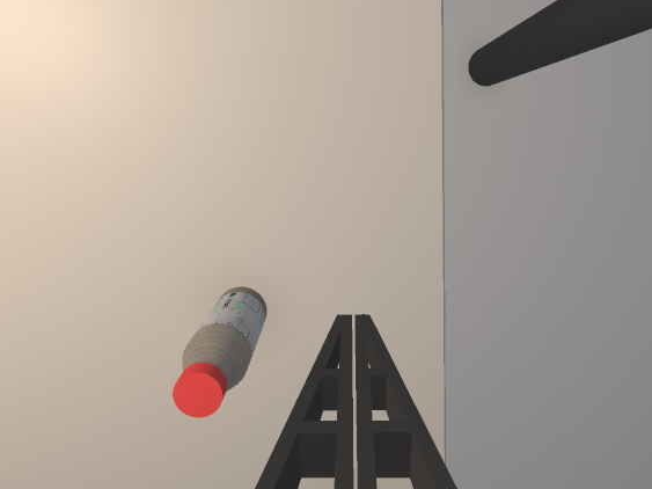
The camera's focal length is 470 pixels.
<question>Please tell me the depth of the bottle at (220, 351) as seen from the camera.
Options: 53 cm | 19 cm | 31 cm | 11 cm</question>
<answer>31 cm</answer>
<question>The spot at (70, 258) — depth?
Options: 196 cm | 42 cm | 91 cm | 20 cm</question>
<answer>42 cm</answer>
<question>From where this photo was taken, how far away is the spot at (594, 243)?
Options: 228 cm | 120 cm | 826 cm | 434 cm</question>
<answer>120 cm</answer>
